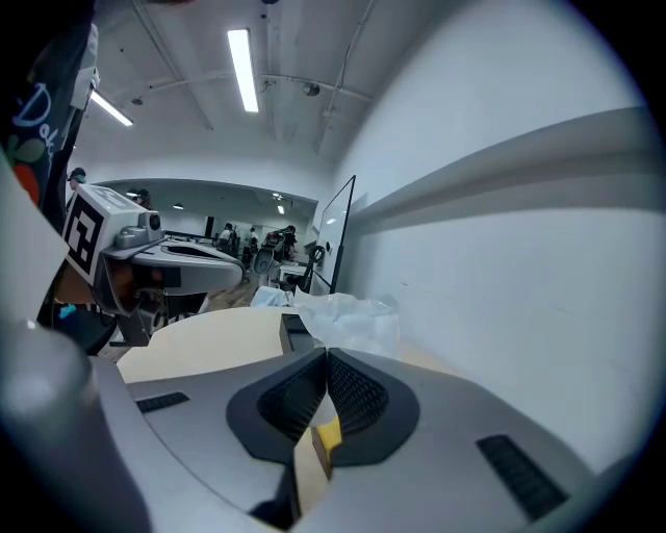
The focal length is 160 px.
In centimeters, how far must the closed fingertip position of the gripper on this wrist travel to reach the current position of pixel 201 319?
58.3

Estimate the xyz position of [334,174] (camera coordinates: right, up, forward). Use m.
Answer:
(0.022, 1.725, 2.663)

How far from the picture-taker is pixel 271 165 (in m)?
2.462

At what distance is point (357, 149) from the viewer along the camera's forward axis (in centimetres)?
156.4

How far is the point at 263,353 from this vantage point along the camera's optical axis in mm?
381

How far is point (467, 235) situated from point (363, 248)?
3.167 feet

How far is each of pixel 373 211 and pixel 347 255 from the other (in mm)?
729

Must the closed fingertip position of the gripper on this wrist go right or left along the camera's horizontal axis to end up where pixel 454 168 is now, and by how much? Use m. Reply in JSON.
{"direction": "right", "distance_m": 0.453}

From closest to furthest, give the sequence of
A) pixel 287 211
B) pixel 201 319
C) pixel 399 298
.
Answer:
pixel 201 319, pixel 399 298, pixel 287 211

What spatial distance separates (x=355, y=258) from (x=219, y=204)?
472.4 cm

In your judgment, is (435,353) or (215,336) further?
(435,353)

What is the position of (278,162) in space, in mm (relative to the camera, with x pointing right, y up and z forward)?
(-1018, 1923, 2491)

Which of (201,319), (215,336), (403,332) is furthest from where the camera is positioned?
(403,332)

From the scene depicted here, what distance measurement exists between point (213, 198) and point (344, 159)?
4232 millimetres

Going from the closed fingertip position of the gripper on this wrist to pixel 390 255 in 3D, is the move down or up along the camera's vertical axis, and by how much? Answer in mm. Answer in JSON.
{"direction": "up", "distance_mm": 127}

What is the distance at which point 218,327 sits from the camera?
1.417 ft

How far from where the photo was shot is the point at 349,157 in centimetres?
187.3

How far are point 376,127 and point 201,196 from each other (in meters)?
5.215

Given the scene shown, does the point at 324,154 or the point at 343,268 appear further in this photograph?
the point at 324,154

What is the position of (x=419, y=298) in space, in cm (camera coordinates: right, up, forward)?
(42.1, -15.4, 69.6)

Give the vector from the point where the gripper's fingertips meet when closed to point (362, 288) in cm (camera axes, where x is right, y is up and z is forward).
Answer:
(25.7, -13.7, 120.5)

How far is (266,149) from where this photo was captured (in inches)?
94.13

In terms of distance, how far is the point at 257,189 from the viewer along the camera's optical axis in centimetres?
257.5

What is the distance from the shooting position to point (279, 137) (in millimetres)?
2328

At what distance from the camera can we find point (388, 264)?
1.003m

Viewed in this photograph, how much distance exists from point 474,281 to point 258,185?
3116 millimetres

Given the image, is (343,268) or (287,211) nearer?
(343,268)
